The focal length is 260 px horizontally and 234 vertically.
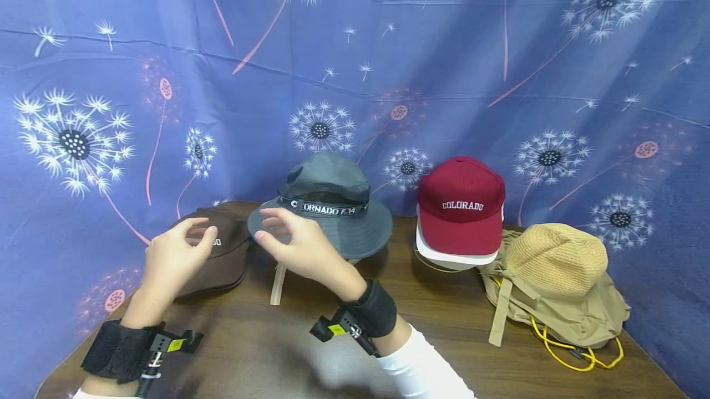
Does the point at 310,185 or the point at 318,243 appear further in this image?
the point at 310,185

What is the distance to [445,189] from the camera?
54.0 centimetres

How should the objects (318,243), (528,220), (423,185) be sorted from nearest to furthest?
(318,243) < (423,185) < (528,220)

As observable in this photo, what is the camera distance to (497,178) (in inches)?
21.24

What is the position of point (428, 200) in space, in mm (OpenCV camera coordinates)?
(178, 1, 572)

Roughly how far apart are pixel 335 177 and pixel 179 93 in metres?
0.426

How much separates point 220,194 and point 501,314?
2.705 ft

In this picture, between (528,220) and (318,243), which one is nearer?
(318,243)

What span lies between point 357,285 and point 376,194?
52.7 cm

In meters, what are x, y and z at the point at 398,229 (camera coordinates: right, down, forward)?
(0.156, 0.101, 0.805)

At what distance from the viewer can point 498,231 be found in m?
0.542

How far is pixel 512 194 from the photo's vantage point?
803mm

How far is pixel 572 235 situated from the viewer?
536 mm

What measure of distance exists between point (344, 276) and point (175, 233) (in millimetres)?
258

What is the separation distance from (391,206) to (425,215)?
0.272 metres

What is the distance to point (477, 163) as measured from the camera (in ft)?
1.794

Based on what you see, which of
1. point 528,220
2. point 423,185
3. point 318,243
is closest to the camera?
point 318,243

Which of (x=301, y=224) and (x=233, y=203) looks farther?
(x=233, y=203)

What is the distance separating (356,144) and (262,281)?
1.475ft

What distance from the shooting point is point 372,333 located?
0.299 m

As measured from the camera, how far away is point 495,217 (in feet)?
1.782

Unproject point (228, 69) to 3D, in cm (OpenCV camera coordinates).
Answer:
(-28.7, -34.6, 61.7)

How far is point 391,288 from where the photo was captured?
0.568 m
